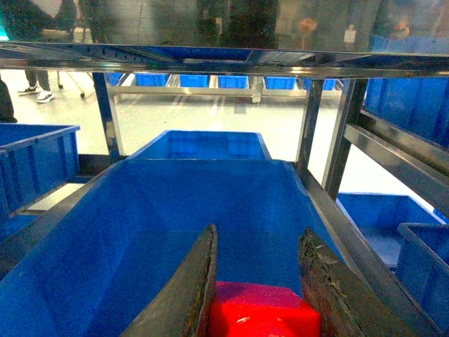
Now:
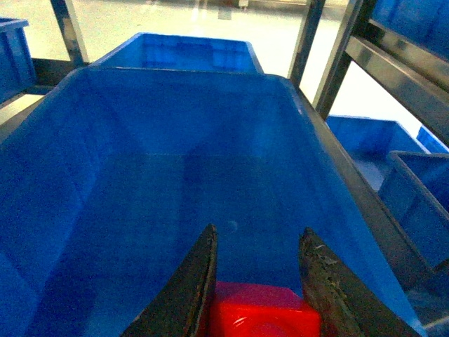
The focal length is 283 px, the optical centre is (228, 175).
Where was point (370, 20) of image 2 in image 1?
[361, 111]
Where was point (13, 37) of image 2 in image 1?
[67, 139]
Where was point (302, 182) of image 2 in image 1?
hidden
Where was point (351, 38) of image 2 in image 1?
[347, 126]
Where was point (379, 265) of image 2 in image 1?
hidden
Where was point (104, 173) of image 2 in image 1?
[131, 248]
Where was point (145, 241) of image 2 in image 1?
hidden
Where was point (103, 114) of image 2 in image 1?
[135, 197]
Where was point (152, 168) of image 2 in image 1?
[174, 243]
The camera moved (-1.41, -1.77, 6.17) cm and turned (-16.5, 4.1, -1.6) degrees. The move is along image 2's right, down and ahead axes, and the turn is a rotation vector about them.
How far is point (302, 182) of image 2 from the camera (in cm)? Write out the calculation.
Match in image 1: hidden, so can't triangulate
Depth ≈ 33.7 cm
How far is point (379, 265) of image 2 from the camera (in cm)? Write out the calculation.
Match in image 1: hidden, so can't triangulate
Depth ≈ 19.3 cm
